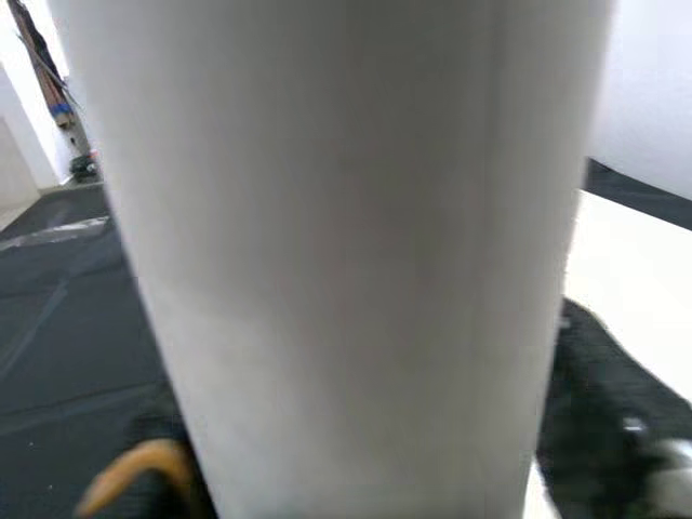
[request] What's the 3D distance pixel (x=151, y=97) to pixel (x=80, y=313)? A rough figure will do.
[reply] 42 cm
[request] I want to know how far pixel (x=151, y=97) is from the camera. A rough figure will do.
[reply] 4 cm
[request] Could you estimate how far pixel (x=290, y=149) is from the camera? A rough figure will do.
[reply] 4 cm
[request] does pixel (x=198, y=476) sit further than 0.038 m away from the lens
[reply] yes
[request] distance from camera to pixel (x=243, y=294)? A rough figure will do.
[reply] 5 cm
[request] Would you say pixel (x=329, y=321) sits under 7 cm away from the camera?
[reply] yes
